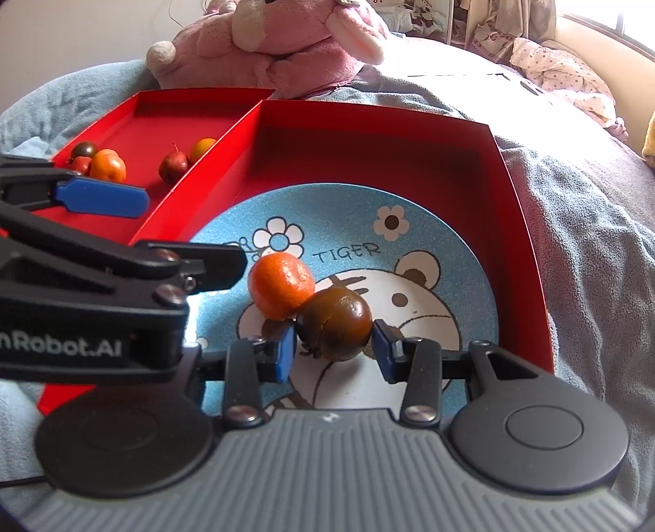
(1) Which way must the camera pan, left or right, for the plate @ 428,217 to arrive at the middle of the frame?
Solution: right
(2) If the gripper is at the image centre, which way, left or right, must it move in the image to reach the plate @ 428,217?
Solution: right
